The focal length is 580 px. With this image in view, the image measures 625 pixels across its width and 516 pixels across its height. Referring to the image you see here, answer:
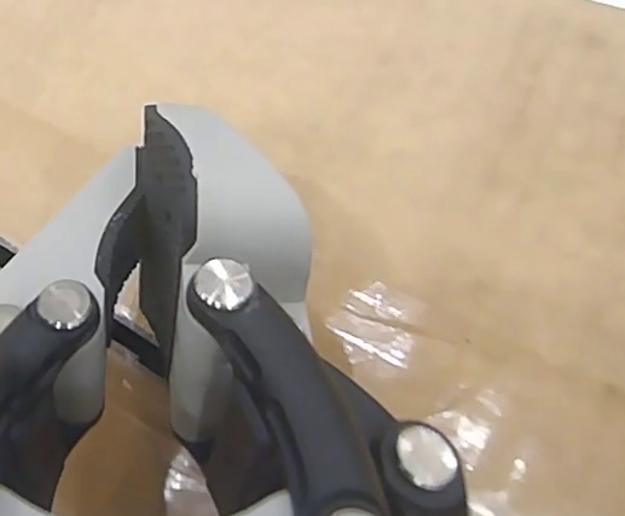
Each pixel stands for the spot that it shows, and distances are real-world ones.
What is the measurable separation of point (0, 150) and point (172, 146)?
0.196 feet

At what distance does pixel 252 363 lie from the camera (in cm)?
8.1

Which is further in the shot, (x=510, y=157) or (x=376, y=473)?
(x=510, y=157)

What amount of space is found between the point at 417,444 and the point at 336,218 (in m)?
0.055

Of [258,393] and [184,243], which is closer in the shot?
[258,393]

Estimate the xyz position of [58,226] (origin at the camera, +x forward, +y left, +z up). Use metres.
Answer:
(0.096, 0.045, 0.004)

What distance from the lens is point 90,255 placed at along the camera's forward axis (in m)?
0.093

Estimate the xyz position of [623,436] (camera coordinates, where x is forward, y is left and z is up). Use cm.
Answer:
(11.1, -4.8, -2.8)

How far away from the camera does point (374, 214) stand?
12.6 centimetres

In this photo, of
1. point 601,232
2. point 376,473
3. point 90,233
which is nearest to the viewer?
point 376,473

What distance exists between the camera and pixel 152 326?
0.372 feet

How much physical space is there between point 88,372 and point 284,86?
0.277ft

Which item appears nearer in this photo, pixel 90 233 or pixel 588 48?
pixel 90 233

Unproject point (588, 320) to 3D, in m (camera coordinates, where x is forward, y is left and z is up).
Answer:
(0.118, -0.047, -0.011)

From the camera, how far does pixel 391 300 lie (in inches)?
4.69

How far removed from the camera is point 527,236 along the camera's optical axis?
12.4 cm

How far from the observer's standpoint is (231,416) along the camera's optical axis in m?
0.089

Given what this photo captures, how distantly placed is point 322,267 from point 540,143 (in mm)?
53

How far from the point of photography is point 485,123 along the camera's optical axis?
0.133 meters

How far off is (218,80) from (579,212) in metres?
0.082

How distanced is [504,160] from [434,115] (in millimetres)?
17

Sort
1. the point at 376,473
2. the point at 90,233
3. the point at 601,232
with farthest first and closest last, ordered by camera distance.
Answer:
the point at 601,232 → the point at 90,233 → the point at 376,473

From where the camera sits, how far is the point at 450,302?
11.9cm
